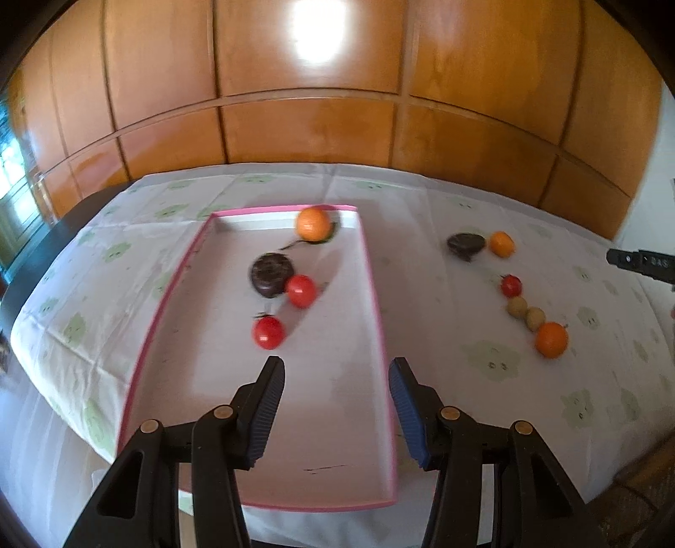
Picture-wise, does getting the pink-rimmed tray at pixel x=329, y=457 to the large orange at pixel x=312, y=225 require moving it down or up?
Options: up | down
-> up
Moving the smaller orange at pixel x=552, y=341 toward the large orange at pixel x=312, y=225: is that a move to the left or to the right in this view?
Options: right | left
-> left
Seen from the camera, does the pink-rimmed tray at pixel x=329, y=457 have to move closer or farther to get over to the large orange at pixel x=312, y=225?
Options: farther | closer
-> farther
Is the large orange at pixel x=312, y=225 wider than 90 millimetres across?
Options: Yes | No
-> No
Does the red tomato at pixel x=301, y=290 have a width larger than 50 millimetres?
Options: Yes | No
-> No
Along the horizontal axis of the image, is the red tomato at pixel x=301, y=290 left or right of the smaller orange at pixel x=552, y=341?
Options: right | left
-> left
